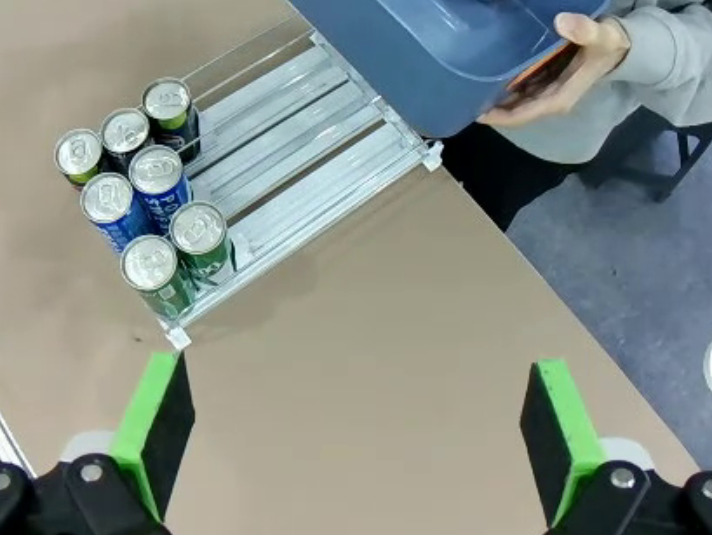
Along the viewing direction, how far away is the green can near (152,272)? The camera depth at the green can near (152,272) is 53.7 cm.
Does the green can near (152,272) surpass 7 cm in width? no
